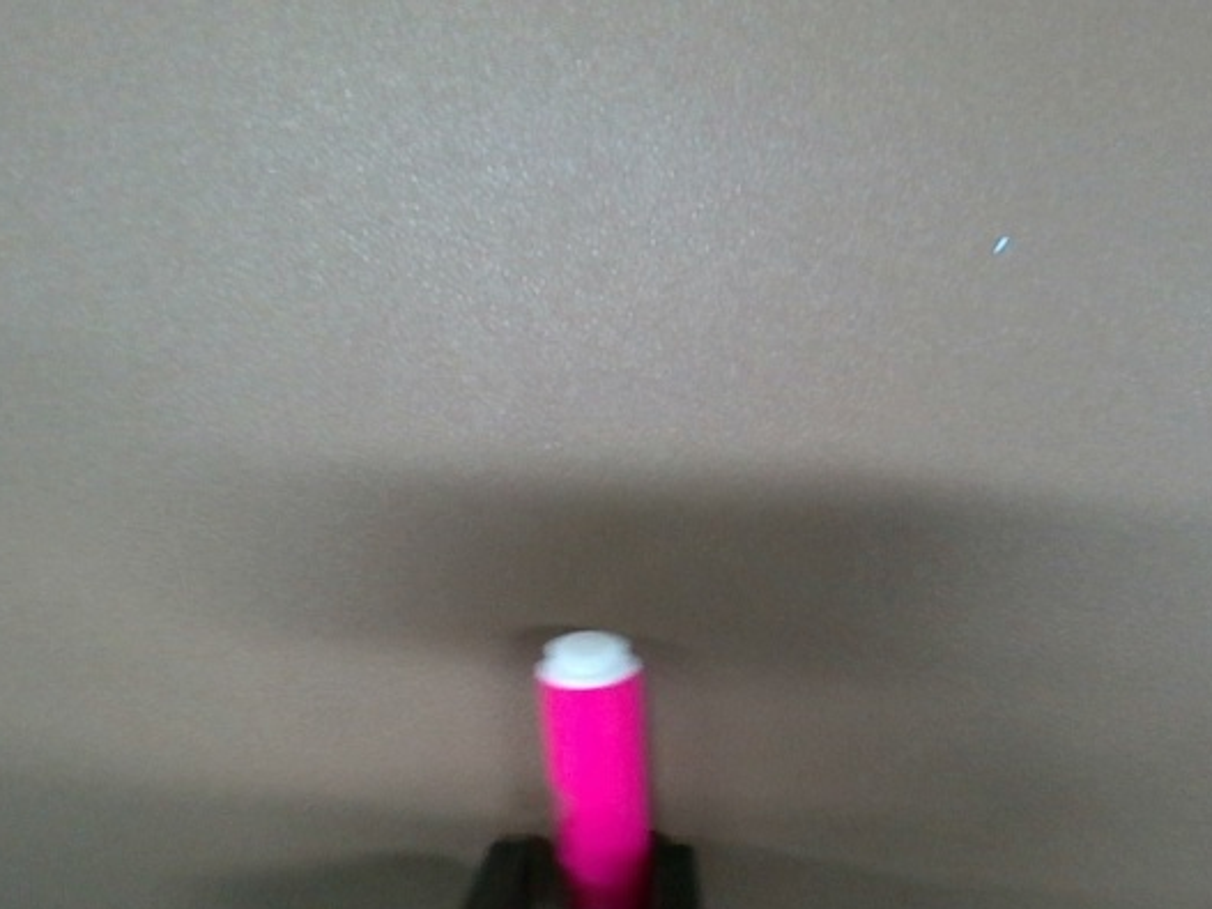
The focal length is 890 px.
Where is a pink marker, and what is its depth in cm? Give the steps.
Position in the image: (587, 677)
Endpoints: (565, 872), (649, 863)
Size in pixels = sqrt((649 - 565)^2 + (872 - 863)^2) = 84 px
Physical size: about 1.4 cm
Depth = focal length * physical size / size in pixels = 890 * 1.4 / 84 = 14.8 cm
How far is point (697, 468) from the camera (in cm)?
14.6
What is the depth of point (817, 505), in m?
0.147
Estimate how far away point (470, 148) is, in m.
0.136
